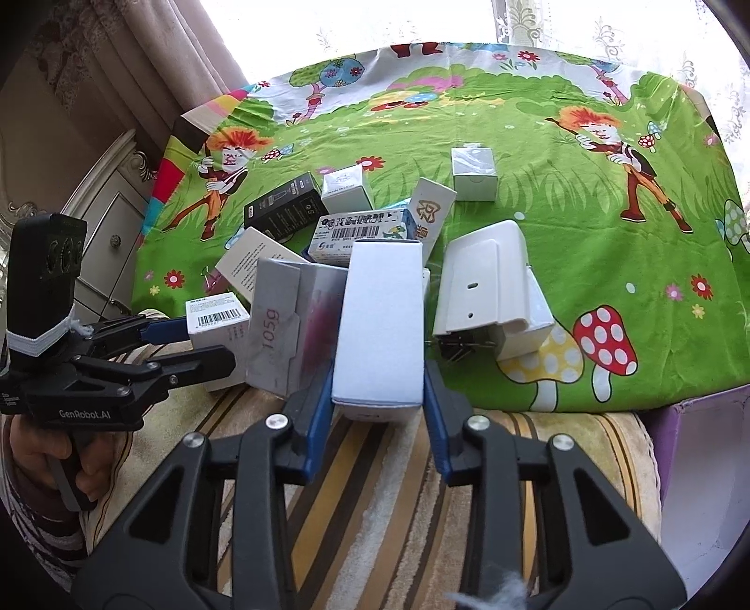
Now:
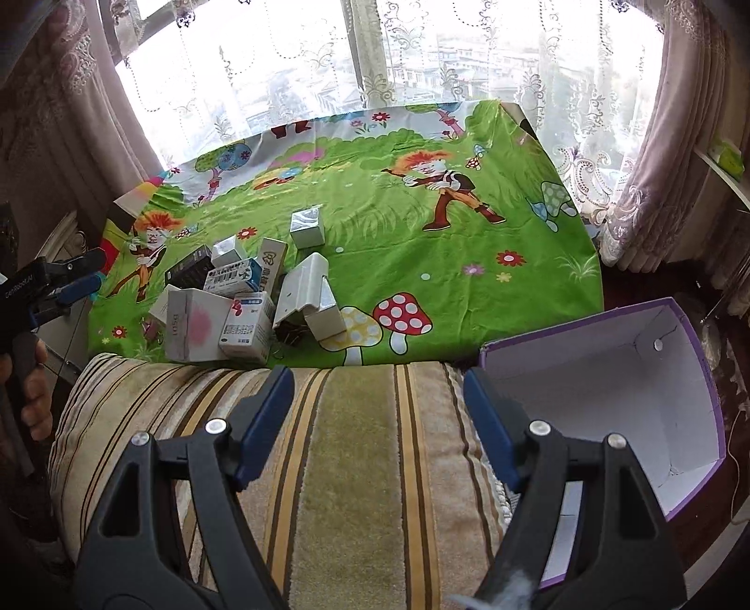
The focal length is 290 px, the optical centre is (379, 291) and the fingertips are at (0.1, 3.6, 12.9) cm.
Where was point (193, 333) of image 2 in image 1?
[307, 350]
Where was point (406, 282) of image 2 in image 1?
[610, 291]
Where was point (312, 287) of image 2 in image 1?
[522, 286]
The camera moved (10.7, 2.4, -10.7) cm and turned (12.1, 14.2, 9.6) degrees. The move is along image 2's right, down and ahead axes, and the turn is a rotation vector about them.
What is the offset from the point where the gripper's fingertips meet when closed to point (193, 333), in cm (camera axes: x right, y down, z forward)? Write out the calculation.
In image 1: (307, 350)
Lens distortion: significant, but it mostly cancels in the depth
Corrected for the turn = (307, 350) rotated by (-12.1, -14.2, -9.6) degrees = (234, 448)
Disparity in y = 448 - 333 = 115 px
Pixels from centre = 448 - 291 = 157 px
Depth = (focal length * move down - pixels from centre * move ahead) / disparity = (290 * 2.4 - 157 * (-10.7)) / 115 = (696 - (-1679.9)) / 115 = 2375.9 / 115 = 20.7 cm
Right of the camera ≈ -15.8 cm
Down from the camera ≈ 3.5 cm
Offset = (right, down, depth) - fingertips = (-15.8, 3.5, 20.7) - (0.1, 3.6, 12.9) = (-15.9, -0.1, 7.8) cm
Is that point where the fingertips would close? no
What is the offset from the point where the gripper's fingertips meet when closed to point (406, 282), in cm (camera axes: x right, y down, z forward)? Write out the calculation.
In image 1: (610, 291)
Lens distortion: too large to triangulate
Estimated depth ≈ 32.1 cm
Right of the camera = (x - centre x) * depth / focal length = (406 - 379) * 32.1 / 290 = 3.0 cm
Down from the camera = (y - centre y) * depth / focal length = (282 - 291) * 32.1 / 290 = -1.0 cm
Offset = (right, down, depth) - fingertips = (3.0, -1.0, 32.1) - (0.1, 3.6, 12.9) = (2.9, -4.6, 19.2) cm
Is that point where the fingertips would close? no
